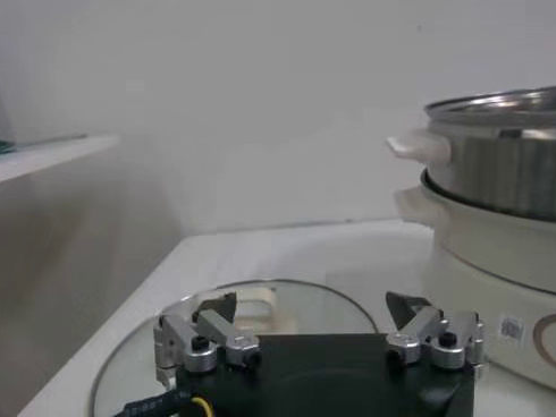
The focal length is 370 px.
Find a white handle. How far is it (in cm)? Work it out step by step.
Position in the image: (421, 146)
Edges: (389, 147), (449, 147)
Span in pixels = 449 - 389 = 60 px
Real span ≈ 5.1 cm
Depth = focal length × real span / span in pixels = 370 × 5.1 / 60 = 31.4 cm
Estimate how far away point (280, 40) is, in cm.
61.7
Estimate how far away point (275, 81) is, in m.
0.64
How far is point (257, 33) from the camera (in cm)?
61.7
